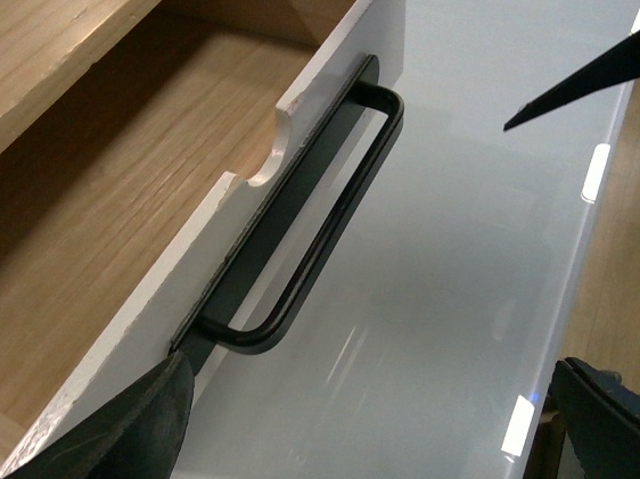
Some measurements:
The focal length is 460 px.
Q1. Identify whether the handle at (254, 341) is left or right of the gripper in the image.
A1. Left.

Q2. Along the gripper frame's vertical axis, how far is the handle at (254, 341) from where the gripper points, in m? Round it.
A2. Down: 0.04 m.

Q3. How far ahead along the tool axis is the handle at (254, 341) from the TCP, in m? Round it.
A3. 0.07 m.

